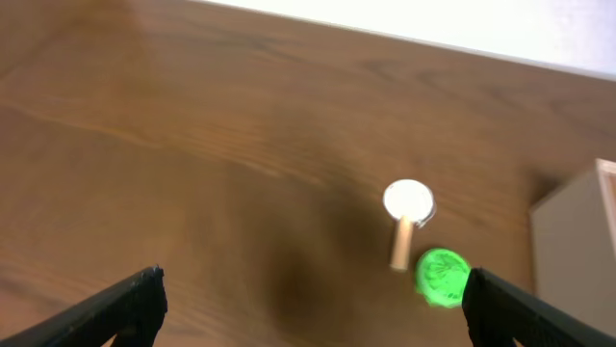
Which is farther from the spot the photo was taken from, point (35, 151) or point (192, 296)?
point (35, 151)
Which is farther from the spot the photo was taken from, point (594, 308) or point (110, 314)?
point (594, 308)
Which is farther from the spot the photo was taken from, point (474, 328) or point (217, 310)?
point (217, 310)
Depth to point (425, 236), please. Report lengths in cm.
34.5 centimetres
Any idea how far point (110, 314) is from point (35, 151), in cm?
44.6 centimetres
